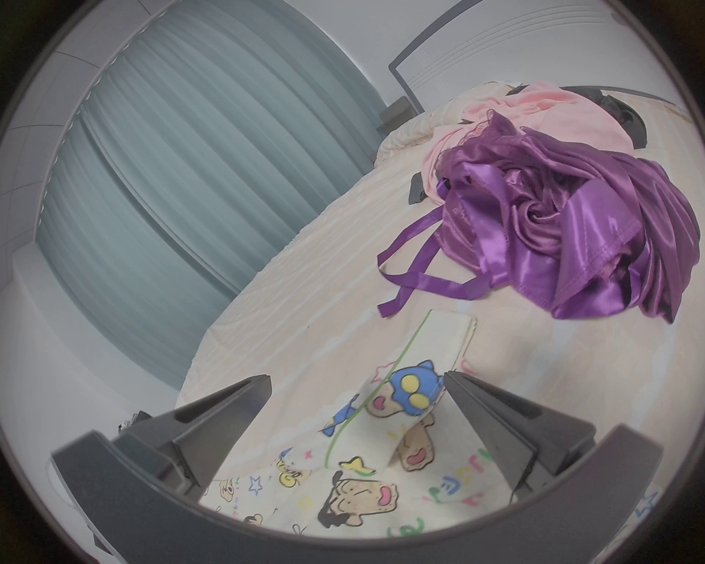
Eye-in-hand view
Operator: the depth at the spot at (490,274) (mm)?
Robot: 132 millimetres from the camera.
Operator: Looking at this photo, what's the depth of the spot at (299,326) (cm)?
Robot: 30.8 centimetres, roughly.
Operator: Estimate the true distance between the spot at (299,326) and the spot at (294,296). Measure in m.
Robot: Close to 0.120 metres.
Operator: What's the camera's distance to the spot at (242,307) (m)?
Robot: Estimated at 0.712 metres.
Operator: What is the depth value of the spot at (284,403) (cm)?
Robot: Looks like 20.3 centimetres.
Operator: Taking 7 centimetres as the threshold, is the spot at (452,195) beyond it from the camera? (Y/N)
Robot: Y
